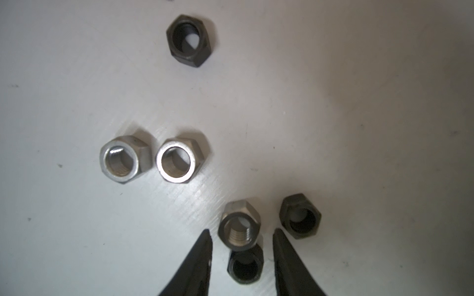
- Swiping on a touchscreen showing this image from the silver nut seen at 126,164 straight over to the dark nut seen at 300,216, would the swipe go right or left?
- right
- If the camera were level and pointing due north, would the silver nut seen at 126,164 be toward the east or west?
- west
